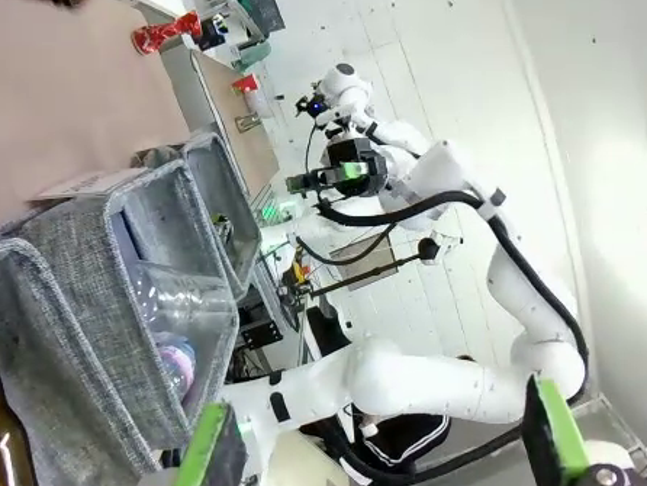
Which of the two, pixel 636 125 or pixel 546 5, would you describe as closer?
pixel 636 125

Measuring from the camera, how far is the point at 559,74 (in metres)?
3.034

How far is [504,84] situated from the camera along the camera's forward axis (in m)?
3.325

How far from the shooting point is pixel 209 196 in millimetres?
953

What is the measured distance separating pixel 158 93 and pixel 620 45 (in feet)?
8.147

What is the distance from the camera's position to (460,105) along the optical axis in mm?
3385

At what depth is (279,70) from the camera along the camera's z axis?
339.8 cm

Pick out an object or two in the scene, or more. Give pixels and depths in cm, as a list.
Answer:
- red can [154, 38]: 86.8 cm

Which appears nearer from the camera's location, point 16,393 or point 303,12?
point 16,393

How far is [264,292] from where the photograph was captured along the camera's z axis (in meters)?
2.035

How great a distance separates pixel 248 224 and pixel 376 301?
258.2 cm

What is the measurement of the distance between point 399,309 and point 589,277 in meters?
1.420

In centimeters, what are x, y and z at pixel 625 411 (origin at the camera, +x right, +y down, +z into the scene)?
(220.3, 118.0, 323.7)

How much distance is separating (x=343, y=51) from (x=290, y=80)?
1.314 ft

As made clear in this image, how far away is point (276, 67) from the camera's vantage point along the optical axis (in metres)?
3.395

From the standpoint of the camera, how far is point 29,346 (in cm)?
31.0

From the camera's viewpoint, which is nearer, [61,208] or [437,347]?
[61,208]

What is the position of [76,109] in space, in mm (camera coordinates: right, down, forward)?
(-294, -163, 570)
